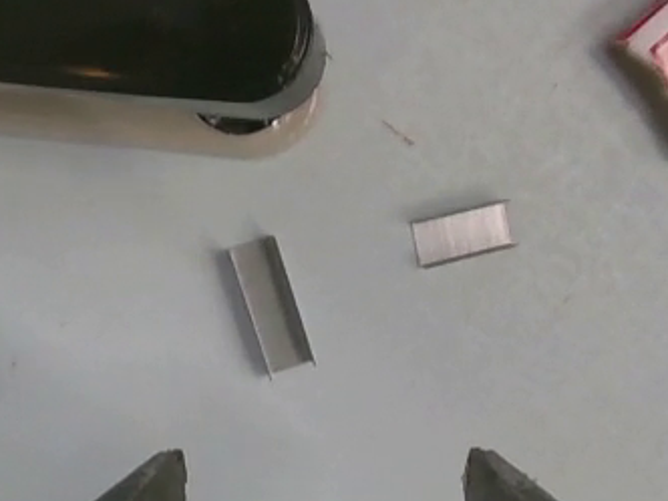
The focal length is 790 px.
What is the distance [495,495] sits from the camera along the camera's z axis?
122 mm

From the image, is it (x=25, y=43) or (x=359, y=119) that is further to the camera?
(x=359, y=119)

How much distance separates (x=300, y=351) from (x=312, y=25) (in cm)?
9.3

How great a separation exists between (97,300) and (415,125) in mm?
96

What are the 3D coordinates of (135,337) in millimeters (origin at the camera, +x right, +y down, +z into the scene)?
(-53, 23, 209)

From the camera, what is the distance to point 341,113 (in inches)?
8.37

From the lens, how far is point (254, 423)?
0.215 meters

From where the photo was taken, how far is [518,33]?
0.715 feet

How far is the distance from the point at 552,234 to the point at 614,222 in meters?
0.019

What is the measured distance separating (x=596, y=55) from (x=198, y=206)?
0.116 m

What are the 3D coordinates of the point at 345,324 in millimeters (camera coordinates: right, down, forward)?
(3, 21, 217)

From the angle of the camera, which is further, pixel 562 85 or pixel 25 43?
pixel 562 85

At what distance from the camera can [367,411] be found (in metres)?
0.220

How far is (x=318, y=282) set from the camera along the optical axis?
215 millimetres

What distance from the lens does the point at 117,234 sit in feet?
0.677

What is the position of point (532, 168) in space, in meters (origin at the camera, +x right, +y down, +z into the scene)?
(0.055, -0.022, 0.222)

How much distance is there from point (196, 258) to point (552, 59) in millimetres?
110

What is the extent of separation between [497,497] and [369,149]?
116mm

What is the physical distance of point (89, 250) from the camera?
20.5 cm

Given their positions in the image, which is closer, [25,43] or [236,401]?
[25,43]

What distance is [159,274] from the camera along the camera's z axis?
20.9 cm
